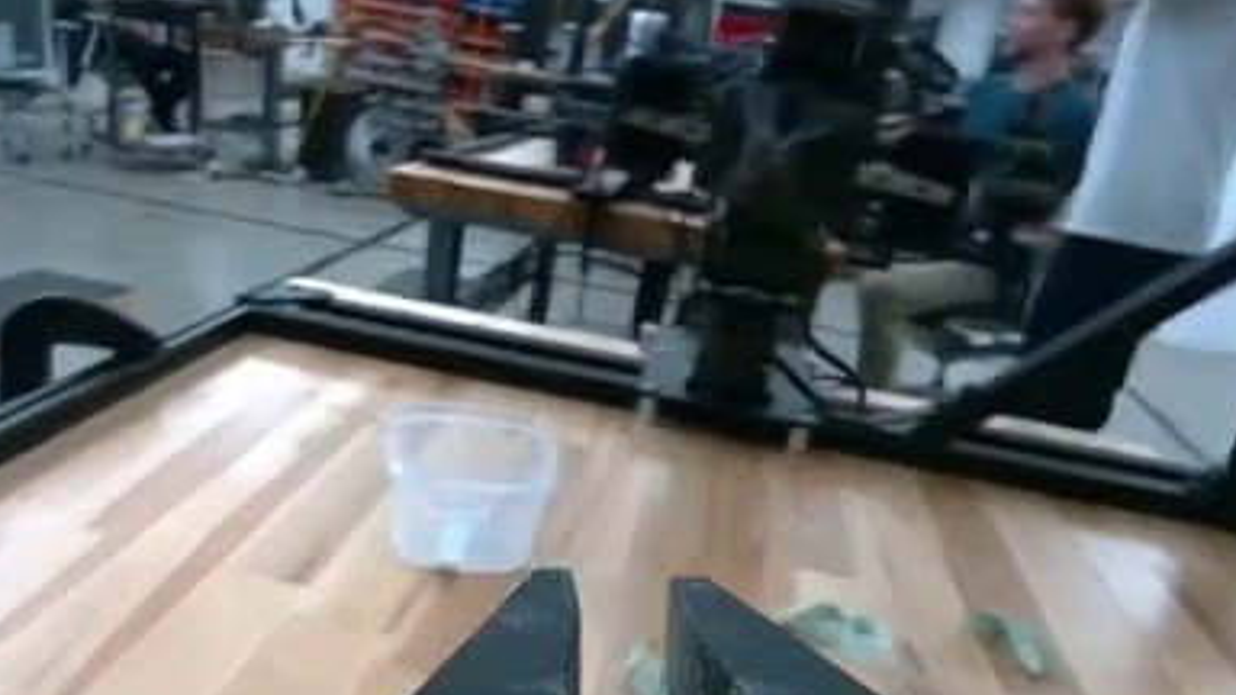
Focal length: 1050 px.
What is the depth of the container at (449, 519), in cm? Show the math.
True size: about 7.6 cm
Opposite edges: (391, 489), (552, 489)
Size in the image = 552 - 391 = 161 px
Depth = focal length * true size / size in the image = 1050 * 7.6 / 161 = 49.6 cm
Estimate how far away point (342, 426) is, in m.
0.653
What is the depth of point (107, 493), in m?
0.523
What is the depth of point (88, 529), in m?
0.489
